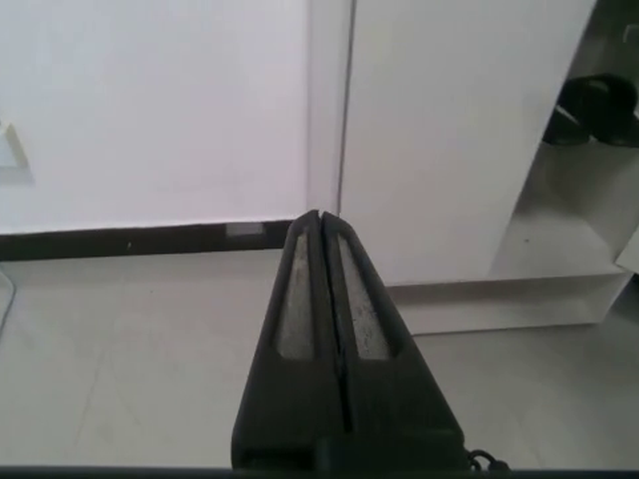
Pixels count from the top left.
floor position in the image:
x=127, y=347
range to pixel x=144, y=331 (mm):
621
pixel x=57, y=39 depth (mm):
535
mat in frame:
No
